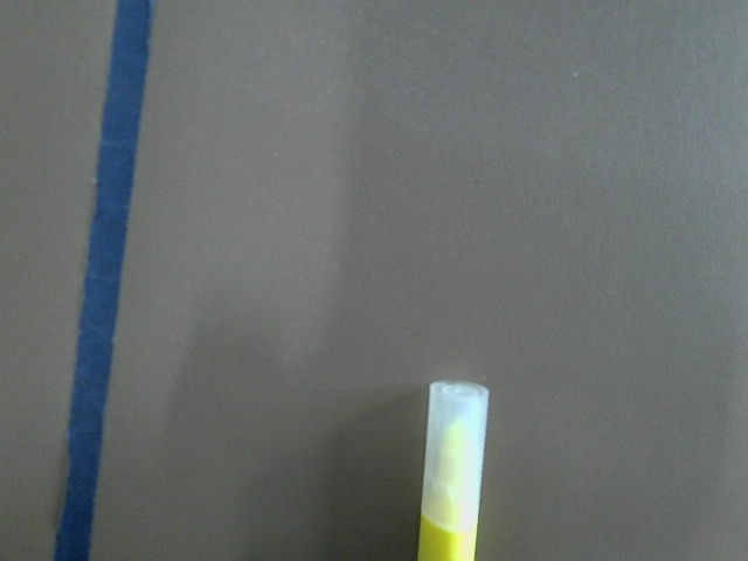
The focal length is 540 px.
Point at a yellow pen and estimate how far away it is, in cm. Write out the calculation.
Location: (458, 403)
Opposite edges: (425, 469), (481, 474)
Span in the image = sqrt((481 - 425)**2 + (474 - 469)**2) = 56 px
Actual span ~ 1.5 cm
Depth = focal length * actual span / span in the image = 540 * 1.5 / 56 = 14.5 cm
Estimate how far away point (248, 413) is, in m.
0.153
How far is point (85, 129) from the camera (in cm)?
14.5
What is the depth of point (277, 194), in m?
0.147
